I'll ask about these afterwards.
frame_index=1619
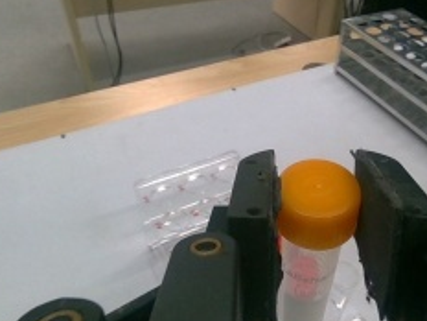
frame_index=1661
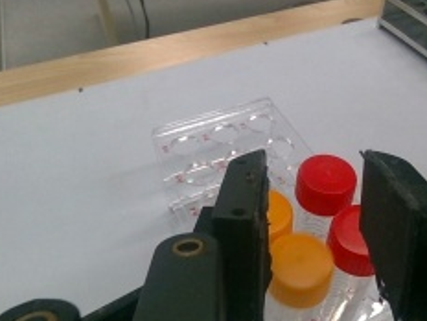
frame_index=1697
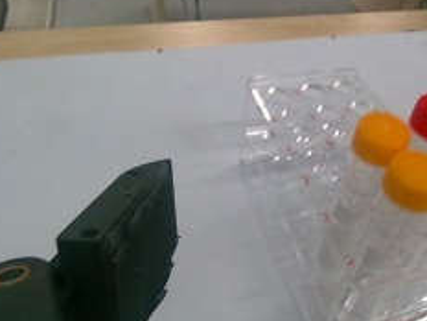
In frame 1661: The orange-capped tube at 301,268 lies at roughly 11.9cm from the camera.
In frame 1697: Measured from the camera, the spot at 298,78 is 25.7cm away.
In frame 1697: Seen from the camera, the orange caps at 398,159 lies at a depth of 13.4cm.
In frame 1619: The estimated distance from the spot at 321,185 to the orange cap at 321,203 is 0.8cm.
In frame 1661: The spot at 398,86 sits 37.9cm from the camera.
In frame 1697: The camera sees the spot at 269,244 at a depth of 24.9cm.
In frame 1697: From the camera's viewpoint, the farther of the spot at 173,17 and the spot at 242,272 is the spot at 173,17.
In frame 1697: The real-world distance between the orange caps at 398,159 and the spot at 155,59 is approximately 31.3cm.
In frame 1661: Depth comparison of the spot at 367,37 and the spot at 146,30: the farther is the spot at 146,30.
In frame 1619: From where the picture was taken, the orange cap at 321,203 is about 9.4cm away.
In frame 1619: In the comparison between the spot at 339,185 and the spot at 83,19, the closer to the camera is the spot at 339,185.
